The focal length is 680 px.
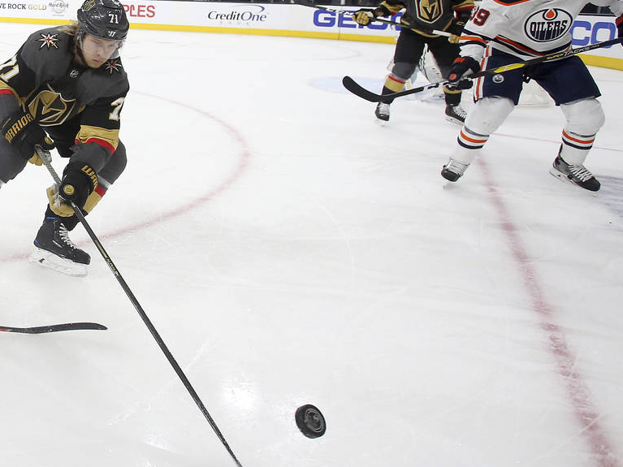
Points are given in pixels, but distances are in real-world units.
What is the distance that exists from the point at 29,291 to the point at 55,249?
0.19 meters

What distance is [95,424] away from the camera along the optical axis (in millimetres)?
1292

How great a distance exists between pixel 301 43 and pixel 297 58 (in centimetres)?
230

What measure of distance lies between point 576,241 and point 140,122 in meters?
2.67

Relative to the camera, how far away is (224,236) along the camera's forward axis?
2.34 meters

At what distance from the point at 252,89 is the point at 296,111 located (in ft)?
3.38

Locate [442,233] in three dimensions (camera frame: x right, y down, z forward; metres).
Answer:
(0.48, 0.00, 2.50)

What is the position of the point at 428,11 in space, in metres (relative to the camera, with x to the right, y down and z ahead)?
(0.72, -1.38, 4.22)

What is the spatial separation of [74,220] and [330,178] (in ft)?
4.56

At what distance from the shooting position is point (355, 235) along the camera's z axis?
2.43 meters

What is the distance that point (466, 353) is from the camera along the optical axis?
1.66 metres

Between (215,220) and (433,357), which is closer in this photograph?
(433,357)

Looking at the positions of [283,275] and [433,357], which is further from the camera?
[283,275]

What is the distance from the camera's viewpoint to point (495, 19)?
2.96m

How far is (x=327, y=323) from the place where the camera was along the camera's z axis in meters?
1.78

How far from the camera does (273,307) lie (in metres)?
1.84

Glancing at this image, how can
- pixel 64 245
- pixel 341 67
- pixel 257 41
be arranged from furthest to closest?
pixel 257 41 → pixel 341 67 → pixel 64 245

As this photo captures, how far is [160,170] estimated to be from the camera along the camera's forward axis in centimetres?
308

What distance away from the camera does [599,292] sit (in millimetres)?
2074

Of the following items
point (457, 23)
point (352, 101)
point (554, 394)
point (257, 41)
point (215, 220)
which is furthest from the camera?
point (257, 41)

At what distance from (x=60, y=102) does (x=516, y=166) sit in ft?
7.91

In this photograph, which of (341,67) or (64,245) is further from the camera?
(341,67)

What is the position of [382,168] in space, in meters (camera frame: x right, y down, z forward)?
(0.35, -0.32, 3.35)
